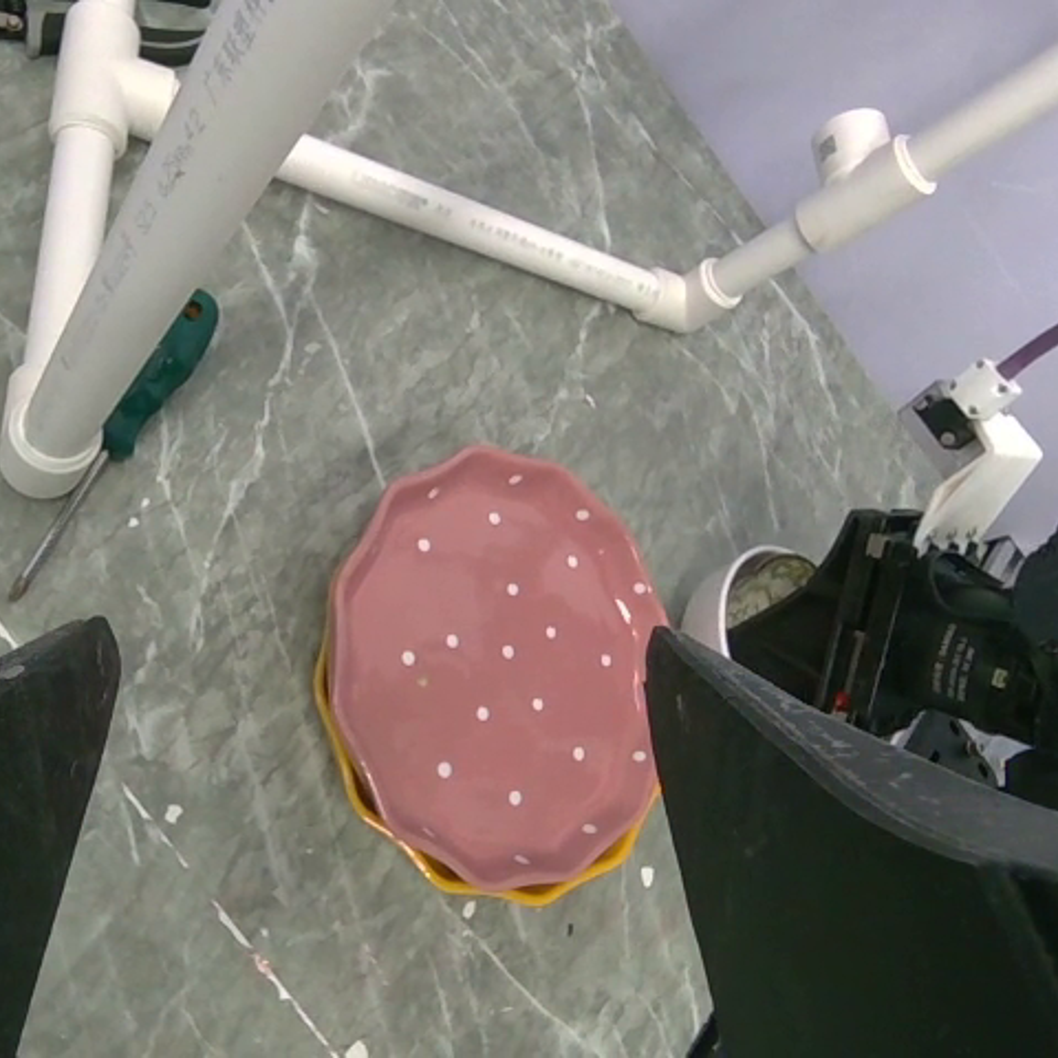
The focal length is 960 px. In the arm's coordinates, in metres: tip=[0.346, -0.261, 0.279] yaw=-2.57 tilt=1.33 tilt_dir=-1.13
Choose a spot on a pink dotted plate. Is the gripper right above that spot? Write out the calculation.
Pink dotted plate: pixel (499, 611)
Going straight down, the gripper lands at: (77, 819)
Error right in the picture ≈ 0.168 m
Error up in the picture ≈ 0.101 m
Picture right, in the arm's axes = (cos(yaw), sin(yaw)) = (cos(-2.57), sin(-2.57)) = (-0.841, -0.541)
Picture up, in the arm's axes = (-sin(yaw), cos(yaw)) = (0.541, -0.841)
Move = error right × picture right + error up × picture up = 0.168 × (-0.841, -0.541) + 0.101 × (0.541, -0.841) = (-0.087, -0.176) m
New position = tip + move = (0.346, -0.261) + (-0.087, -0.176) = (0.259, -0.437) m
Length of the move = √((-0.087)² + (-0.176)²) = 0.196 m
Lined up (within 0.02 m)? 0.196 ≥ 0.02, so no
